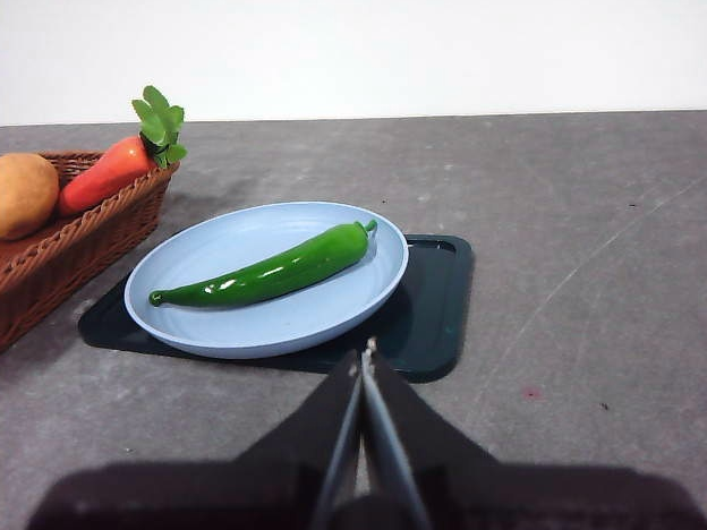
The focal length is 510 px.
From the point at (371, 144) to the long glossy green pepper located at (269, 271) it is 34.6 cm.
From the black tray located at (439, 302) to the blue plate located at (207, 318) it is 15.8 cm.
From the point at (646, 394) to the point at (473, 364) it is 9.0 cm.
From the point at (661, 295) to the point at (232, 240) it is 32.1 cm.
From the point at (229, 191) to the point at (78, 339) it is 24.6 cm.
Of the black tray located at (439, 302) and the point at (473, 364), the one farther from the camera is the black tray located at (439, 302).
